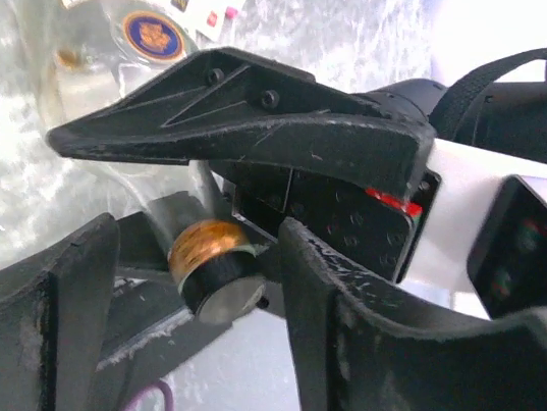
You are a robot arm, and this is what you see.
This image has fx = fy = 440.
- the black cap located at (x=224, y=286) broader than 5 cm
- no
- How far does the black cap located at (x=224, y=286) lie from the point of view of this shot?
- 14.0 cm
